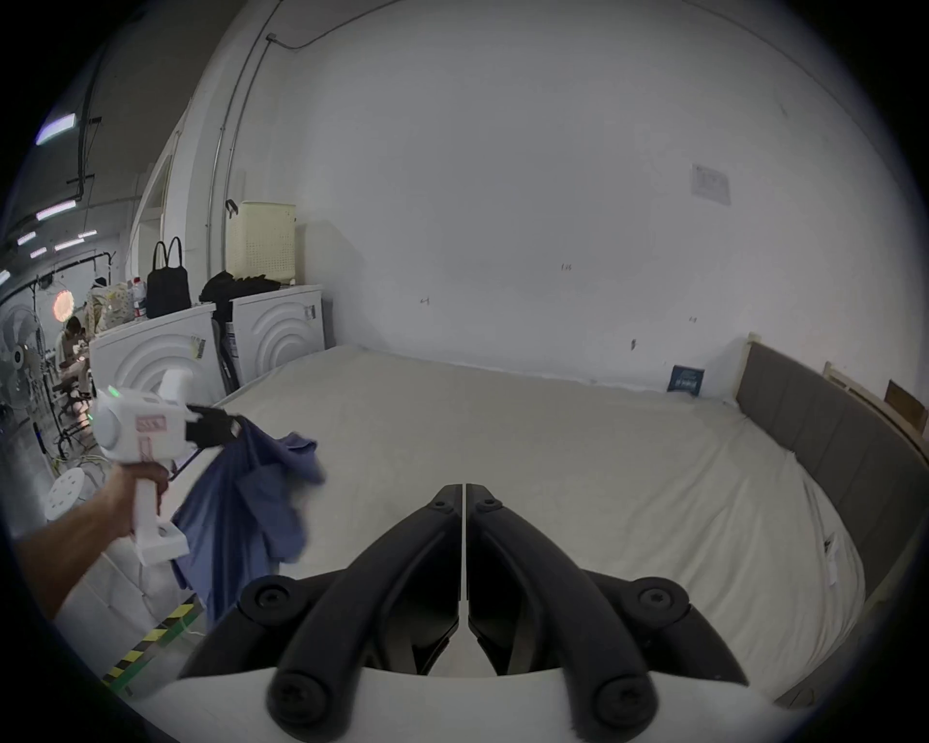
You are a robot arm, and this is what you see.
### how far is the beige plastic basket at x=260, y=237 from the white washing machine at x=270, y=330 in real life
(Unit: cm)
approximately 55.2 cm

